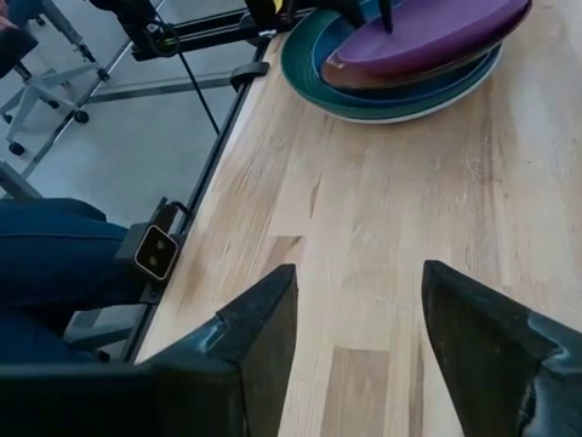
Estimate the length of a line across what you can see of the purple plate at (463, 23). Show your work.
True span ≈ 17.3 cm
Opposite edges: (340, 47), (511, 19)
Apparent span = √((511 − 340)² + (47 − 19)²) = 173 px
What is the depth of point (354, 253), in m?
0.353
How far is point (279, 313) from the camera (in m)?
0.081
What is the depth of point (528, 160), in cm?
35.4
